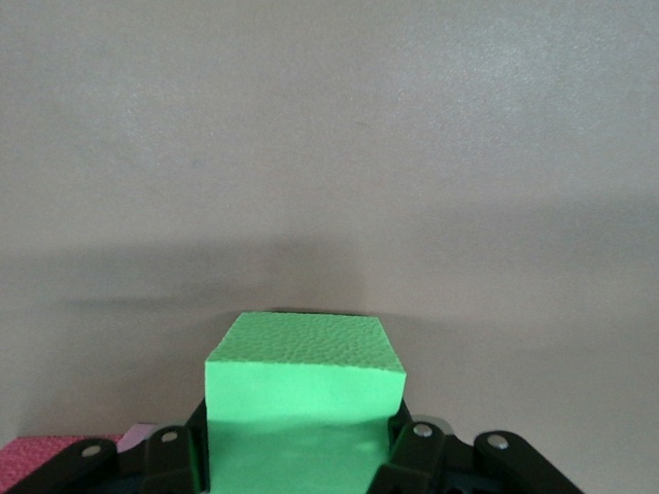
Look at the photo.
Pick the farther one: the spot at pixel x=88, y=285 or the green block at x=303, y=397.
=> The more distant is the spot at pixel x=88, y=285.
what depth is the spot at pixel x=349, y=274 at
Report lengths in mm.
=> Maybe 183 millimeters.
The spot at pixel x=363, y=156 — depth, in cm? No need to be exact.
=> Its depth is about 17 centimeters.
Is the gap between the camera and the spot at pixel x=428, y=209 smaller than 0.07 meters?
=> no
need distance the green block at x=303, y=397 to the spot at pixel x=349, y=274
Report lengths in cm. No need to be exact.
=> Best guess: 7 centimeters.
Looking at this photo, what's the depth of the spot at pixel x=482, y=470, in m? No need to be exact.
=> Close to 0.10 meters.
